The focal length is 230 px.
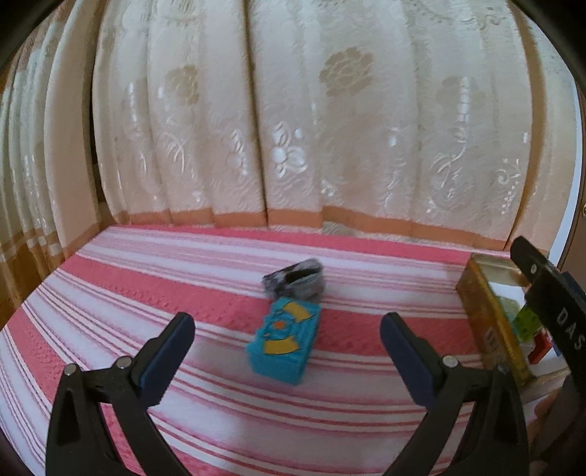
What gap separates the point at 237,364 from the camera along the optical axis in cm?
16.4

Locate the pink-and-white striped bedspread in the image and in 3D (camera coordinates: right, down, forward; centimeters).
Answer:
(147, 292), at (-17.1, 5.2, 23.3)

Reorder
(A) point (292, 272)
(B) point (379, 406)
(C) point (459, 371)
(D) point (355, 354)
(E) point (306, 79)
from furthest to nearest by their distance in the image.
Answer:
(E) point (306, 79) → (A) point (292, 272) → (D) point (355, 354) → (B) point (379, 406) → (C) point (459, 371)

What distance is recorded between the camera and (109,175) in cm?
35.7

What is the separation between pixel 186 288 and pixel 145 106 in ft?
1.056

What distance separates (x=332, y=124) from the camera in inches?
11.74

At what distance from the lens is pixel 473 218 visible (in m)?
0.305

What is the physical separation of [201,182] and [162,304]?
0.220 meters

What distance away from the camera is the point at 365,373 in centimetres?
15.6

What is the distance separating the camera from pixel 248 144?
0.297m

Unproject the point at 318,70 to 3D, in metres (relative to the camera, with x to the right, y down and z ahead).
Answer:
(0.049, -0.278, 0.263)

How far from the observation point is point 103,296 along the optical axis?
217 millimetres

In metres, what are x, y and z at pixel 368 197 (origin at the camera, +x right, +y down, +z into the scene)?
(0.129, -0.083, 0.330)

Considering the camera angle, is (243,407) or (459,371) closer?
(459,371)

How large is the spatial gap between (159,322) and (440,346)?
0.285 metres

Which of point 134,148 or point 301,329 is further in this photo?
point 134,148

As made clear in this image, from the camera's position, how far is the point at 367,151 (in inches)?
11.50

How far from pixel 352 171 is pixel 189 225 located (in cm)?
30.4
